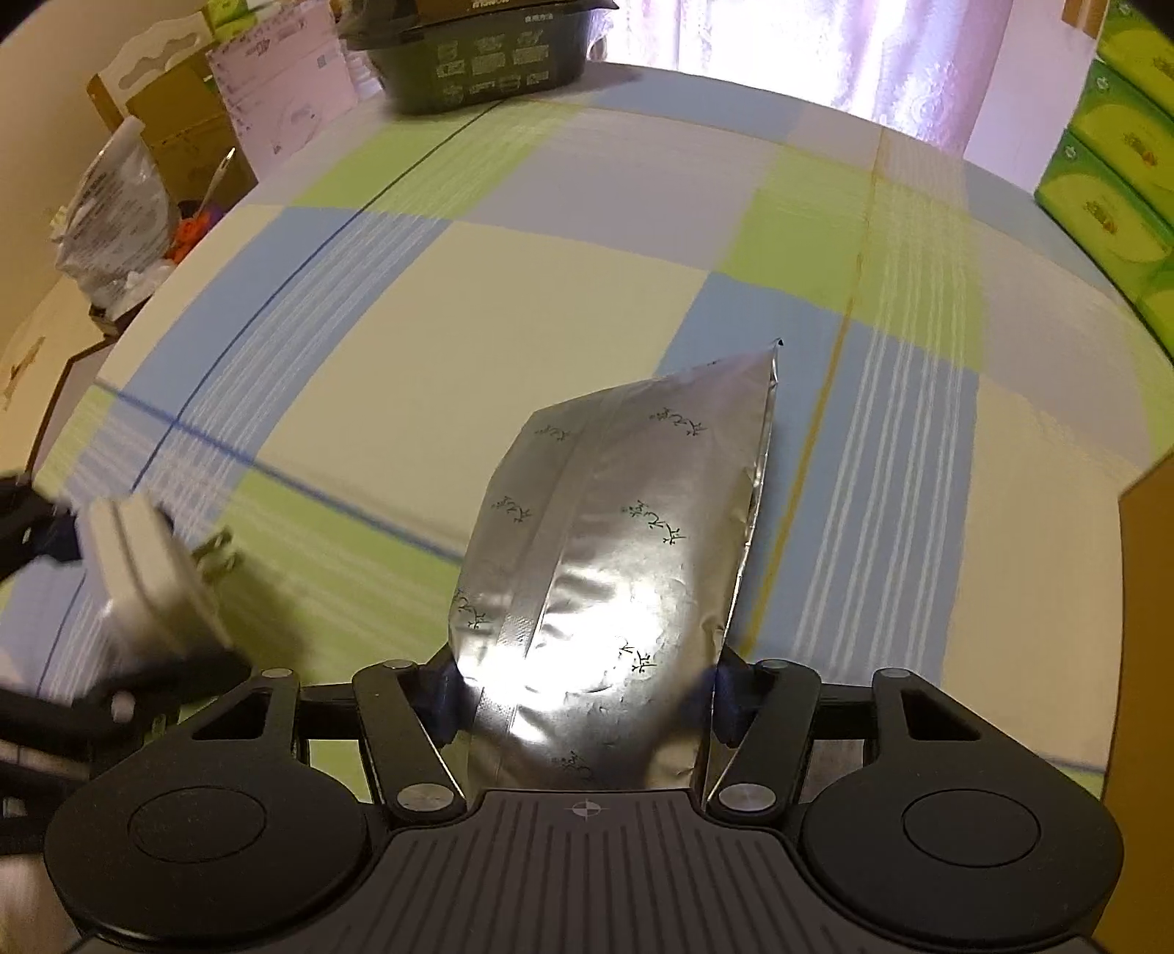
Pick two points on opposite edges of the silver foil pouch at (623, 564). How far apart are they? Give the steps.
Actual span ≈ 6.3 cm
Edge pixels: (475, 525), (736, 594)
Apparent span = √((736 - 475)² + (594 - 525)²) = 270 px
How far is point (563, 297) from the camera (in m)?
0.243
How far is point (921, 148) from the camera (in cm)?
32.1
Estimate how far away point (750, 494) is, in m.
0.122
